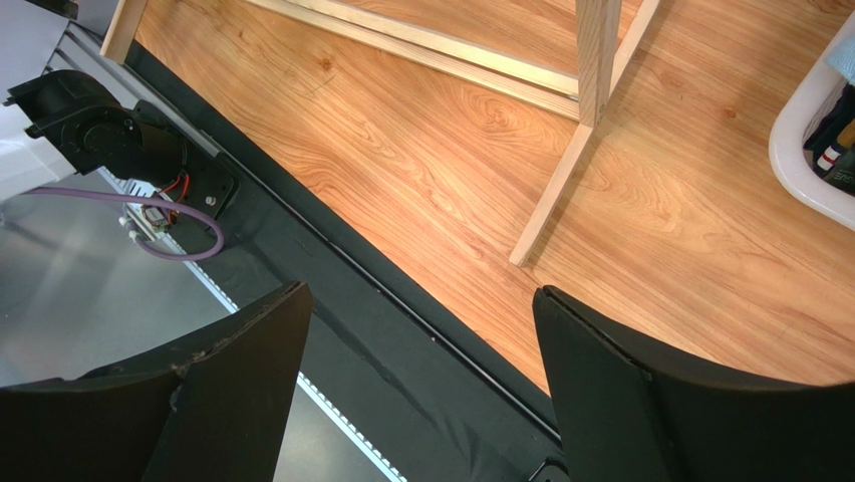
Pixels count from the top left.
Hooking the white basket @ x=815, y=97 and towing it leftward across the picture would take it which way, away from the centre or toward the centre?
toward the centre
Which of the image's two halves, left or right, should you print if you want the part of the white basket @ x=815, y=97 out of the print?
left
